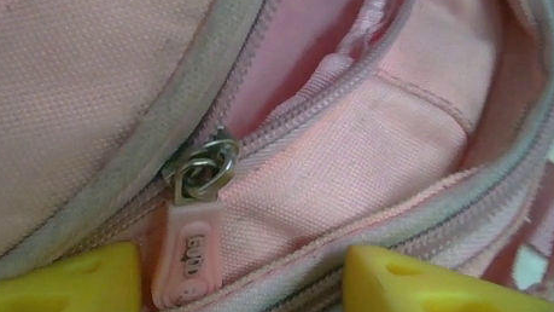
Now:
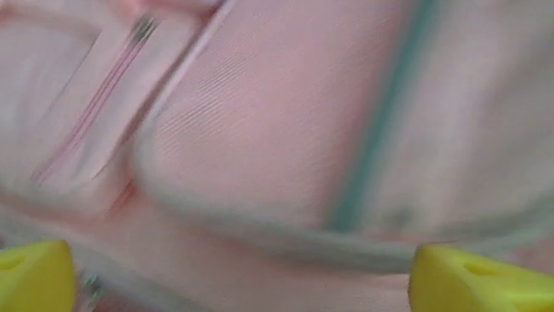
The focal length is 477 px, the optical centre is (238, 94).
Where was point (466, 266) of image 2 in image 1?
on the gripper
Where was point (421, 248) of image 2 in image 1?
on the gripper
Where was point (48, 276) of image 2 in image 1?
on the gripper
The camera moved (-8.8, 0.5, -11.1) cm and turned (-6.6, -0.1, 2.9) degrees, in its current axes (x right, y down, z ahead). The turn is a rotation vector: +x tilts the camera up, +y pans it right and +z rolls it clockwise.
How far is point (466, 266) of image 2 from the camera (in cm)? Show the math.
Match in image 1: it moves with the camera, so can't triangulate
Estimated depth ≈ 8.1 cm
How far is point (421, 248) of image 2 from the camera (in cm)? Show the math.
Match in image 1: it moves with the camera, so can't triangulate
Estimated depth ≈ 9.1 cm
